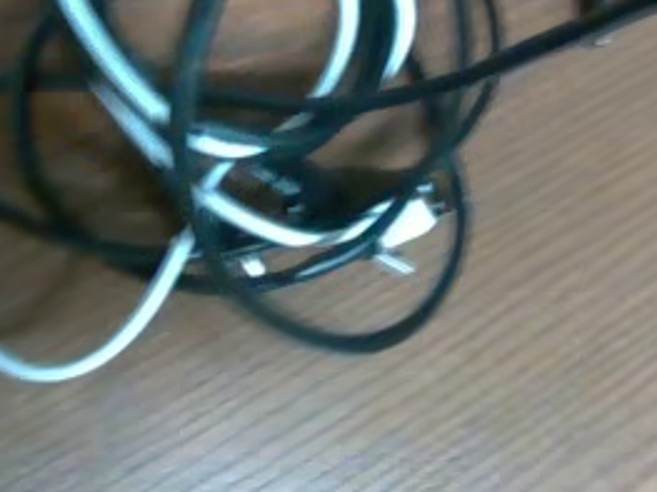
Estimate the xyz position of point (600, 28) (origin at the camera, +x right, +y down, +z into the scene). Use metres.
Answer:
(0.085, -0.068, 0.247)

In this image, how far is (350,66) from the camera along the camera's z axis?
0.742 feet

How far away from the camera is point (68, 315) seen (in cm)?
19.9

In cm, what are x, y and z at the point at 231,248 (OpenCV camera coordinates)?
(-2.3, 0.1, 20.5)

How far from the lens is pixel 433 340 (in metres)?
0.22

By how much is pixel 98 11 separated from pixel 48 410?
9.6 cm

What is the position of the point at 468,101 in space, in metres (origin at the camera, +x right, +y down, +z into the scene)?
(0.041, -0.042, 0.234)

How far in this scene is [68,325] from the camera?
7.84 inches

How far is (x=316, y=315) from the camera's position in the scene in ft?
0.70

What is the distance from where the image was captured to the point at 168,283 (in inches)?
7.96

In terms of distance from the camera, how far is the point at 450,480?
0.22m

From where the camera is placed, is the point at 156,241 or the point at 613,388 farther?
the point at 613,388

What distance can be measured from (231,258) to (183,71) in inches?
1.91

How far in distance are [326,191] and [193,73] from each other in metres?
0.04

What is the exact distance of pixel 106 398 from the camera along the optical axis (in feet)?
0.65

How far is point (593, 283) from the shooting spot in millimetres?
237

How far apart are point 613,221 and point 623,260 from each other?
1.3 cm

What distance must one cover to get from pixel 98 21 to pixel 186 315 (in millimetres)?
74

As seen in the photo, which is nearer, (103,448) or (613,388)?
(103,448)

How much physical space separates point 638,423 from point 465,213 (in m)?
0.08

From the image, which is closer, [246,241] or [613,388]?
[246,241]
